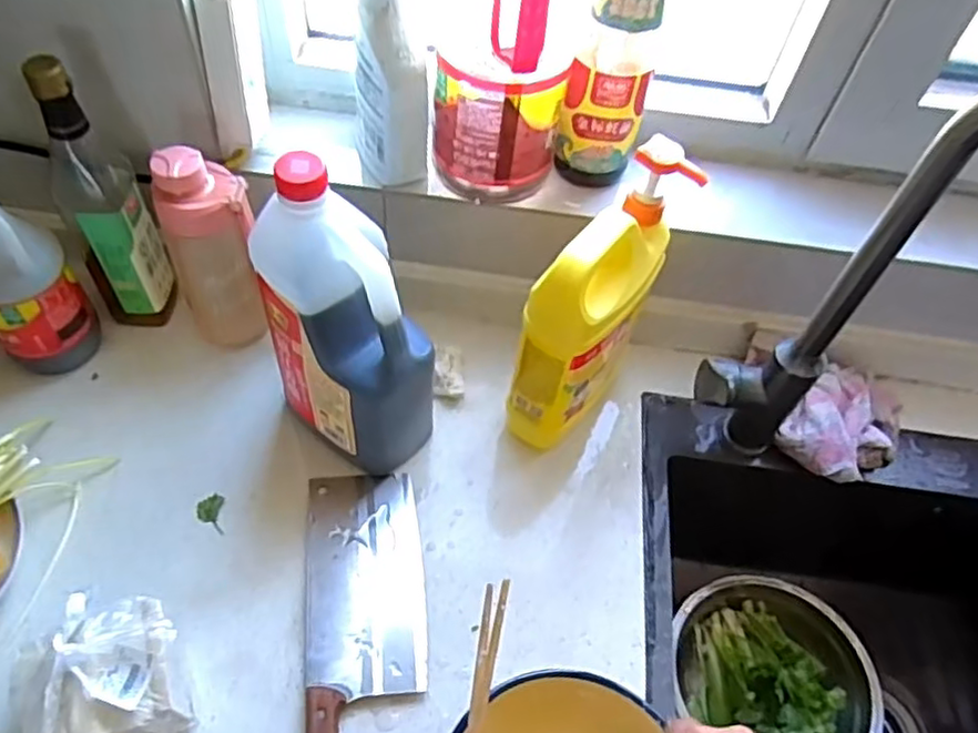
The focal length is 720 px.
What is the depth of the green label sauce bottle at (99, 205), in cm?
62.3
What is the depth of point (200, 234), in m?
0.609
